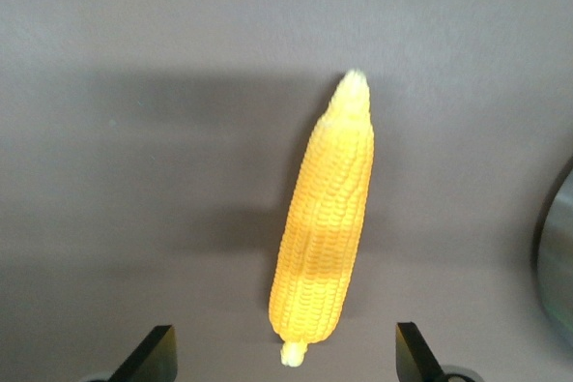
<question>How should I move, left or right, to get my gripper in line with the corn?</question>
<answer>Looks like right.</answer>
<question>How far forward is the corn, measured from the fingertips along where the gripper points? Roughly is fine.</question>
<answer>6 cm forward.</answer>
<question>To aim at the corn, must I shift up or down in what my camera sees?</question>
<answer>It's up.</answer>
